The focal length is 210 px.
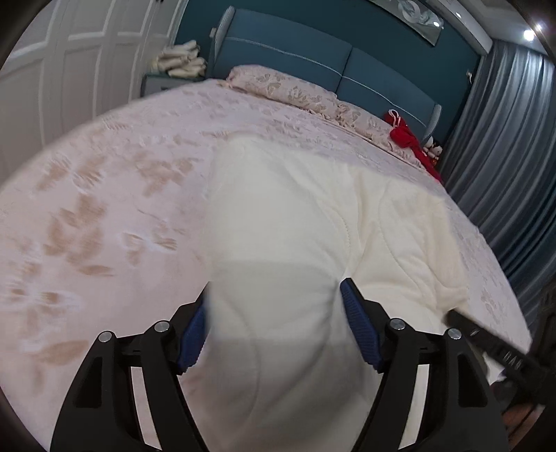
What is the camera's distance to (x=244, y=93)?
3.216ft

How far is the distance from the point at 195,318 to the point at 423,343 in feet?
0.321

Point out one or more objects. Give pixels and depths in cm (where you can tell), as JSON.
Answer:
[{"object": "thick cream quilted garment", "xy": [295, 208]}, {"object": "pink patterned bed", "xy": [104, 216], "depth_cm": 18.7}, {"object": "blue headboard", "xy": [312, 52], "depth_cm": 113.3}]

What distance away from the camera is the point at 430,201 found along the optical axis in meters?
0.189

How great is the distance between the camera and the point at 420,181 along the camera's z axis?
95.2cm

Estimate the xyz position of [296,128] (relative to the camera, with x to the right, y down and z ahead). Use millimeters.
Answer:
(68, -350, 706)

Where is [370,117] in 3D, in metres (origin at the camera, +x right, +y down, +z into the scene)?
(0.592, -0.700, 1.155)

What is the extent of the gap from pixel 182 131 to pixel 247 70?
86.5cm

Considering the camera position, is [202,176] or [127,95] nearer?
[202,176]

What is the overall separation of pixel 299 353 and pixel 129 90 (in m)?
1.688

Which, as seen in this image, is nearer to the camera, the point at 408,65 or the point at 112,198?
the point at 112,198

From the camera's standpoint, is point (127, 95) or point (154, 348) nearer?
point (154, 348)

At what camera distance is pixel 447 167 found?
162.6 cm

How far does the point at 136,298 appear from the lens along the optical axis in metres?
0.149

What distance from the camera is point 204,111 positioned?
1.805 feet

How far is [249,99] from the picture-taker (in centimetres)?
87.4

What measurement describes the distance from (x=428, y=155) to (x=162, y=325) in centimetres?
235.2

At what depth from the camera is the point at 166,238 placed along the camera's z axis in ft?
0.675
